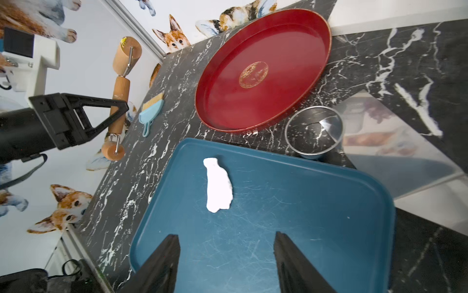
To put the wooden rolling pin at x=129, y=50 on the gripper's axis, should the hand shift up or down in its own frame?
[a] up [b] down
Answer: [a] up
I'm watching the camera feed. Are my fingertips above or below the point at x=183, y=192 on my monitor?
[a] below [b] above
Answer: [a] below
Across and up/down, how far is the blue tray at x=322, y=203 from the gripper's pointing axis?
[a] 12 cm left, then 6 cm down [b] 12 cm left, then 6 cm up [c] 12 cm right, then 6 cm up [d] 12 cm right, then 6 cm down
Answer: [d] 12 cm right, then 6 cm down
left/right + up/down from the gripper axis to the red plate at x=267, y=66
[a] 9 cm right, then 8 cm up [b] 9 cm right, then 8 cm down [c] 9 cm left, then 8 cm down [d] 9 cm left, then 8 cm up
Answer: [a] 9 cm right, then 8 cm up
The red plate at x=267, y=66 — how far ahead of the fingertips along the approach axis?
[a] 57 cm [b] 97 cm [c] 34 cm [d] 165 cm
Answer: [c] 34 cm
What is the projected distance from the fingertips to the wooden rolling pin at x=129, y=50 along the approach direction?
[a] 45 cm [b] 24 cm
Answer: [b] 24 cm
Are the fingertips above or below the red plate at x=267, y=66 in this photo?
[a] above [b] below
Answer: [b] below
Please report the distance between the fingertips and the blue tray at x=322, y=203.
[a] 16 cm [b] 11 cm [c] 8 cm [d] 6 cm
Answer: [a] 16 cm
